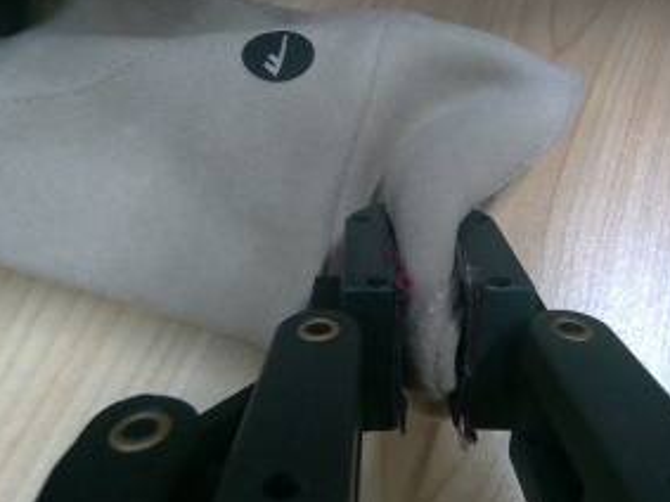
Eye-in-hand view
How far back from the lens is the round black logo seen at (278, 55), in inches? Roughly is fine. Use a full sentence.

The round black logo seen at (278, 55) sits 5 inches from the camera.

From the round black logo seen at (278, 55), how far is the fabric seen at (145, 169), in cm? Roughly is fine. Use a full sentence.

Taking depth into account, the round black logo seen at (278, 55) and the fabric seen at (145, 169) are 4 centimetres apart.

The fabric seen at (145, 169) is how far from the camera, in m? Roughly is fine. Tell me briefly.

The fabric seen at (145, 169) sits 0.12 metres from the camera.

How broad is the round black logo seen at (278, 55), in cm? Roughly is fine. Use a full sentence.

The true width of the round black logo seen at (278, 55) is 2 centimetres.

